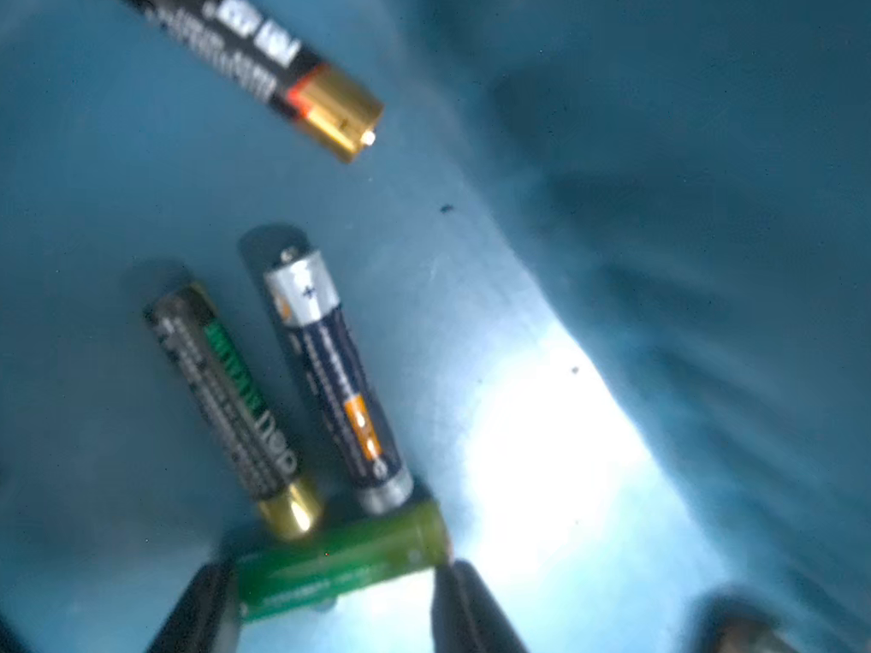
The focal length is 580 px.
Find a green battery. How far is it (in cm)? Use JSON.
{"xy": [392, 546], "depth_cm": 9.5}
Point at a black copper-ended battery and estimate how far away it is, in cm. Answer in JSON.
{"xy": [238, 39], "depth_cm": 8.3}
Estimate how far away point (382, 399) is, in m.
0.100
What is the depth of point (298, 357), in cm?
9.7
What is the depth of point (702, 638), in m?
0.110
